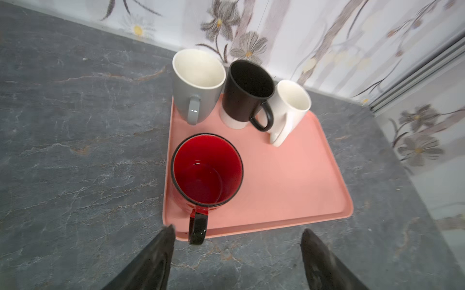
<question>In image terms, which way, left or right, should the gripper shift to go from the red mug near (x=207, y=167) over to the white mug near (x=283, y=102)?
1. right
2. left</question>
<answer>1. right</answer>
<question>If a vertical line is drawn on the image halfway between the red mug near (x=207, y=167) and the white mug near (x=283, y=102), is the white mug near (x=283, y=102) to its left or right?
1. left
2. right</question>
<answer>2. right</answer>
